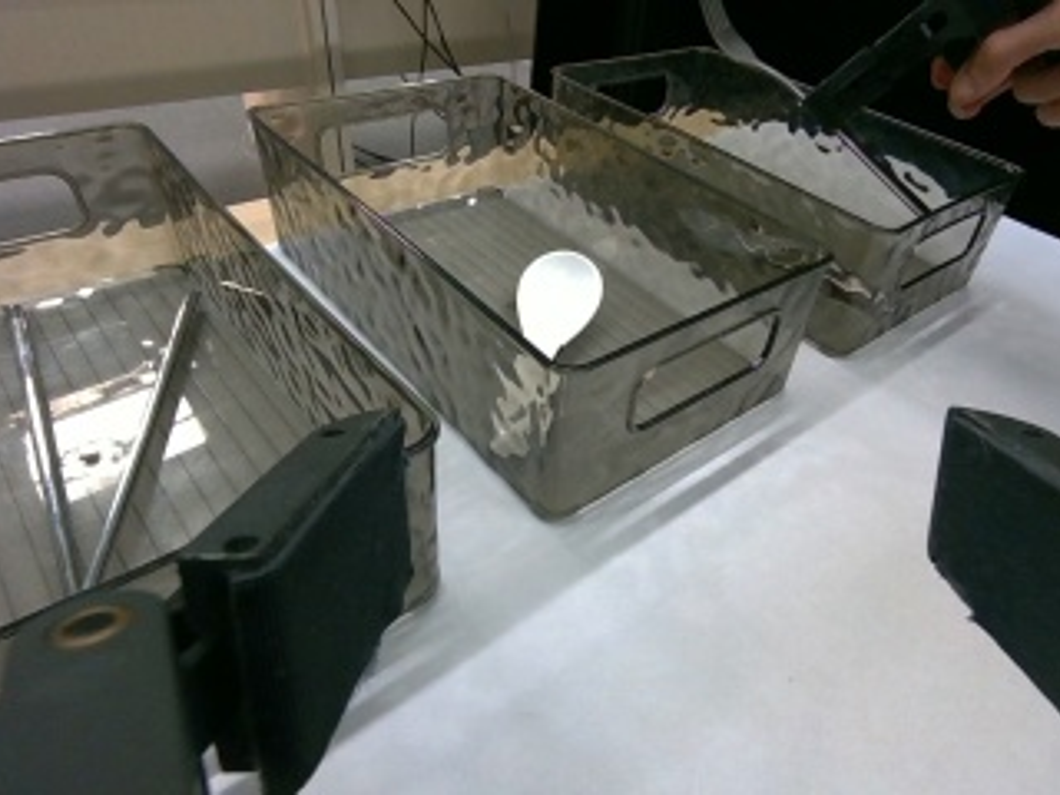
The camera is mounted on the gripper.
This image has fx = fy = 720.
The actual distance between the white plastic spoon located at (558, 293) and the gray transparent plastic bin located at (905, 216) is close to 25.6 centimetres.
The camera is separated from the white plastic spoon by 36.4 centimetres.
